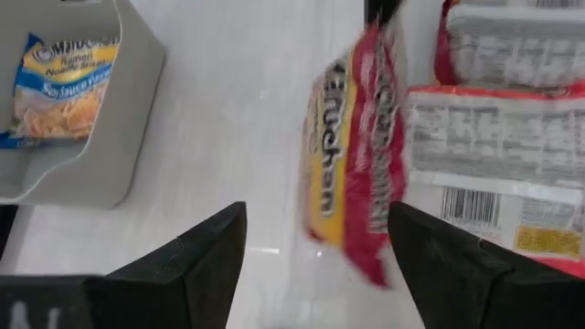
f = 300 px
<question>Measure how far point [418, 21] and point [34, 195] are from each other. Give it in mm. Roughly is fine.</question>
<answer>312 millimetres</answer>
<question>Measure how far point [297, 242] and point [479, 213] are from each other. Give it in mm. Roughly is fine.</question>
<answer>120 millimetres</answer>
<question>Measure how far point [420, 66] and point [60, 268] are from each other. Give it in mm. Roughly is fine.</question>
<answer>353 millimetres</answer>
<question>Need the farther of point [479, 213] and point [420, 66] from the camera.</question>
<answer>point [420, 66]</answer>
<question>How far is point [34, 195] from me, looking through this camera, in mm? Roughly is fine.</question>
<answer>190 millimetres</answer>
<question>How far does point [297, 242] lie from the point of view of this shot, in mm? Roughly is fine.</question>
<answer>221 millimetres</answer>
